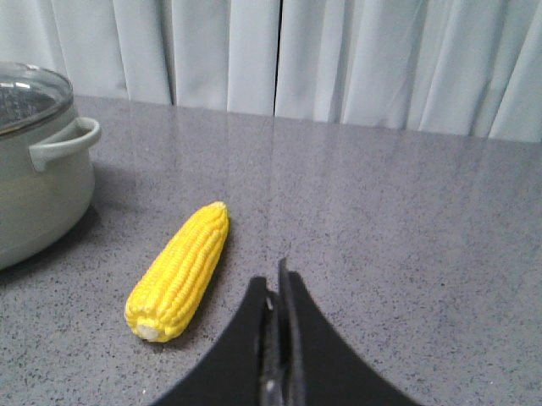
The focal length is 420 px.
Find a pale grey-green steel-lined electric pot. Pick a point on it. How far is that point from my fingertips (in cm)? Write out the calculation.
Where the fingertips would meet: at (279, 307), depth ~ 11.7 cm
Pale grey-green steel-lined electric pot: at (46, 139), depth ~ 35.9 cm
Ahead = object depth - fingertip depth = 35.9 - 11.7 = 24.2 cm
Right of the fingertips ~ -19.3 cm
Down from the fingertips ~ -7.7 cm
Distance = sqrt(ahead**2 + right**2 + down**2) = sqrt(24.2**2 + (-19.3)**2 + (-7.7)**2) = 31.9 cm
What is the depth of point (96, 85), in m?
0.81
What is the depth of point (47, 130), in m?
0.36
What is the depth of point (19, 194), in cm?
35.5
